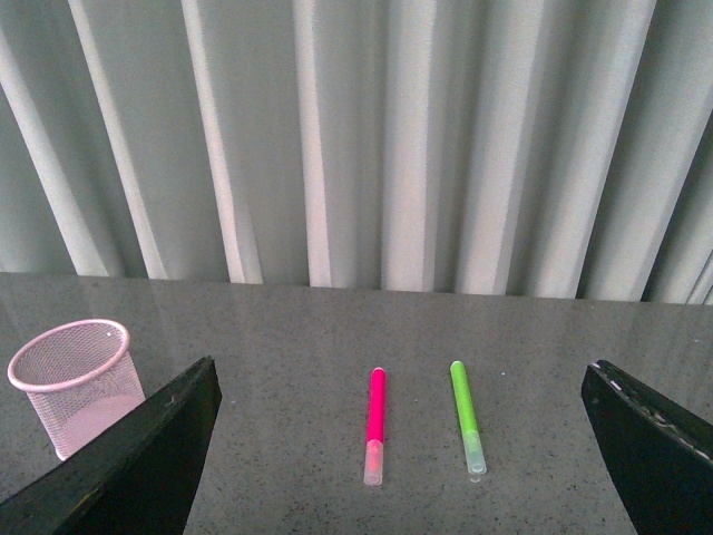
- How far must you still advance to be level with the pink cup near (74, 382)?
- 6.4 inches
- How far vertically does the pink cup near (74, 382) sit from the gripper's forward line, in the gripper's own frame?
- down by 6.4 inches
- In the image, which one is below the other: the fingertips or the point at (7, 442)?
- the point at (7, 442)
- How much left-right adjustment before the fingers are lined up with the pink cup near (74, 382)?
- left by 8.5 inches
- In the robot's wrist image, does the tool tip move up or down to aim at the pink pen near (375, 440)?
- down
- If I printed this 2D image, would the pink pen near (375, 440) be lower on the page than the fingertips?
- yes
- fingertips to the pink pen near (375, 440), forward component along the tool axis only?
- 7.8 inches
